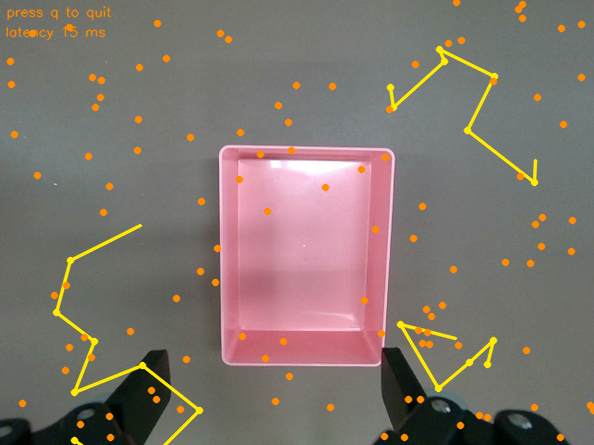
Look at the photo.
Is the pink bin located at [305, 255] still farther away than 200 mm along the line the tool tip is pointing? yes
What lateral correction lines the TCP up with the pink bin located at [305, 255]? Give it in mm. right 26
